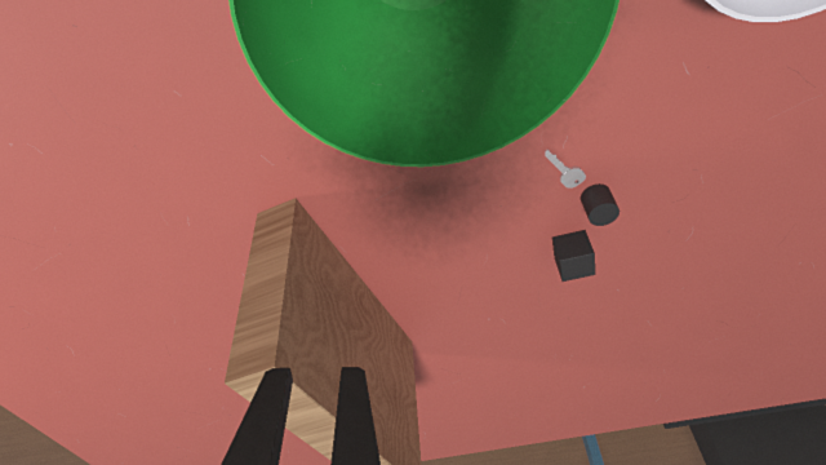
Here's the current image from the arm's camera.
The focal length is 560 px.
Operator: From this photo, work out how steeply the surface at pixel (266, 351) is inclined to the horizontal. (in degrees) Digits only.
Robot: 90
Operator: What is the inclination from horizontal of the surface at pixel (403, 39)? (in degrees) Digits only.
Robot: 50
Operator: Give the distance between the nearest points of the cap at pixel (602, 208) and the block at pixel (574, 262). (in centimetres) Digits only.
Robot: 3
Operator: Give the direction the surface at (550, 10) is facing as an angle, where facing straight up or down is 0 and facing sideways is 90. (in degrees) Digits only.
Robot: 59
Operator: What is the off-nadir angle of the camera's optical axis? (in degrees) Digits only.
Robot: 45
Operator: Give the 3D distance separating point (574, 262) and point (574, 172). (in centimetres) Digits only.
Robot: 8
